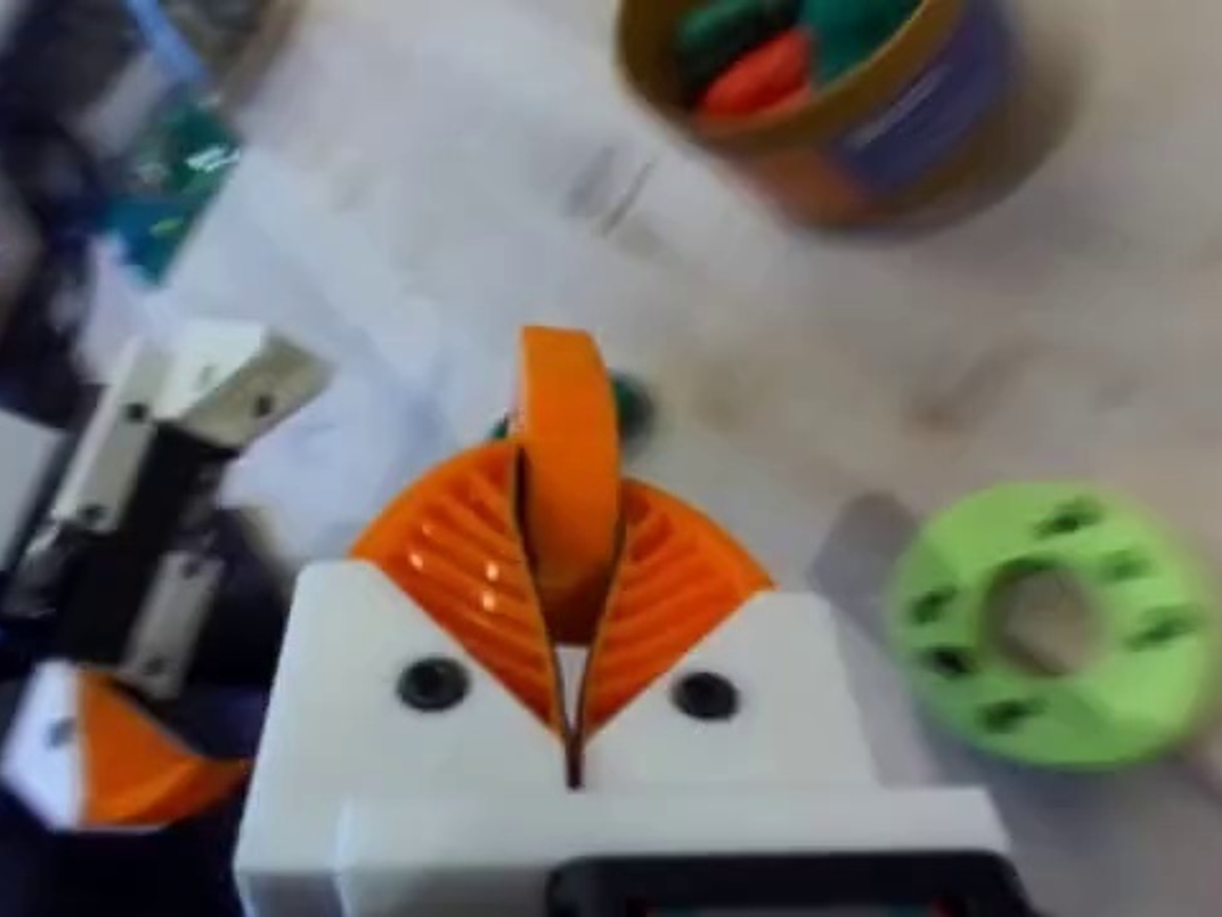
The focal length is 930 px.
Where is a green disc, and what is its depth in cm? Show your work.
Position in the image: (1095, 717)
Opposite edges: (1060, 482), (1060, 765)
Span in pixels = 765 - 482 = 283 px
Physical span ≈ 8.7 cm
Distance from the camera = focal length * physical span / span in pixels = 930 * 8.7 / 283 = 28.6 cm
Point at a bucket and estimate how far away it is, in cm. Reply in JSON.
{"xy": [859, 154], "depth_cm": 32.4}
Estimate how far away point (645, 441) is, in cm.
43.2
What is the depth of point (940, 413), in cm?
34.7
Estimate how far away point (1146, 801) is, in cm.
26.6
